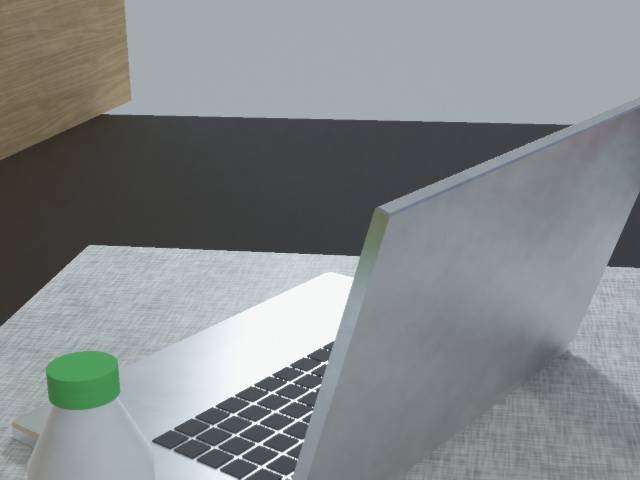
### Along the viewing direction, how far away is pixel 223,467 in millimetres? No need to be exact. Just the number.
648

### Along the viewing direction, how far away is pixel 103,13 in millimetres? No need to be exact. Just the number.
5168

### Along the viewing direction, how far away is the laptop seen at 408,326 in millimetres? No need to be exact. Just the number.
550

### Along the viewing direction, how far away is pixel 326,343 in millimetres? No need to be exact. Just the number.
814

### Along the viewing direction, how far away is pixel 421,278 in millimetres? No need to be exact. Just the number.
532

